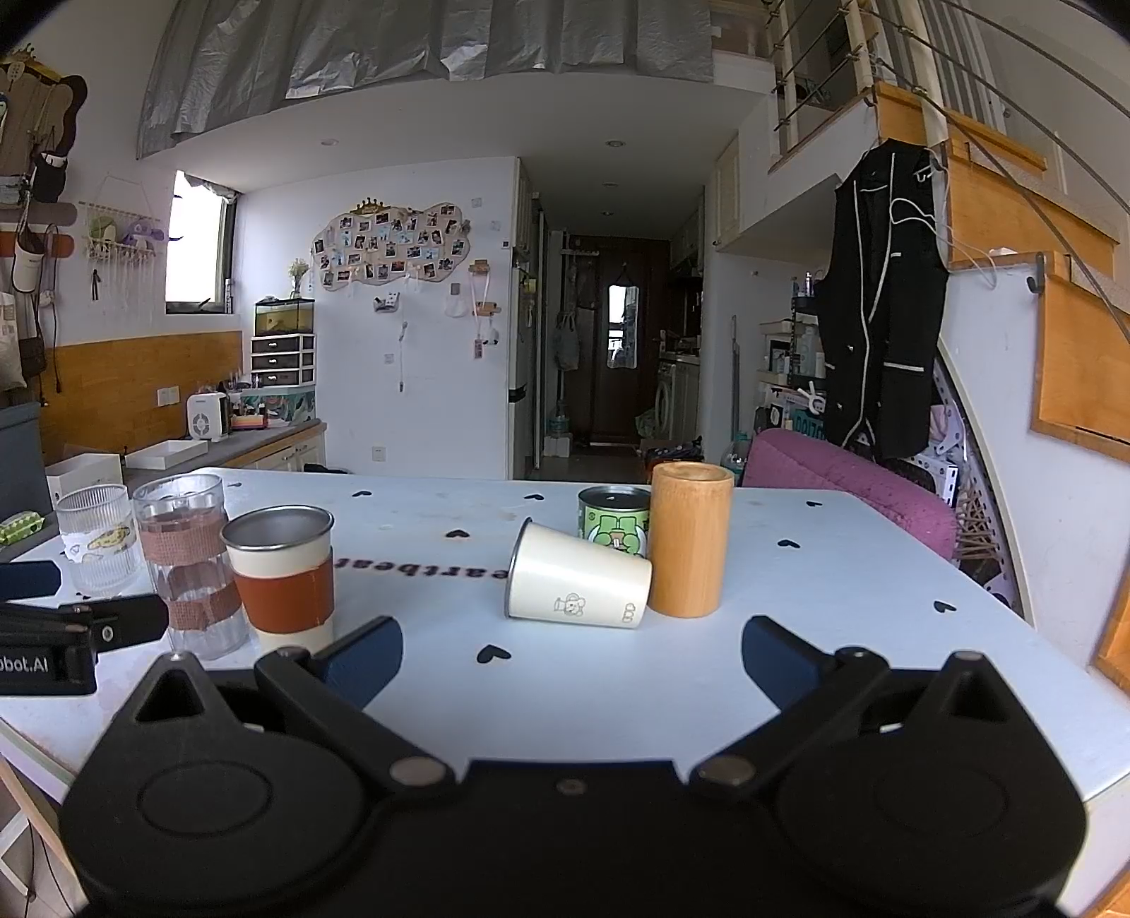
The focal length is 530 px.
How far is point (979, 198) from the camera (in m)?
0.611
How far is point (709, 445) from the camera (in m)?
2.680
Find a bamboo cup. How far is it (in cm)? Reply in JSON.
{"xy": [692, 495], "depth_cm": 40.0}
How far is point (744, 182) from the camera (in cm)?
179.9
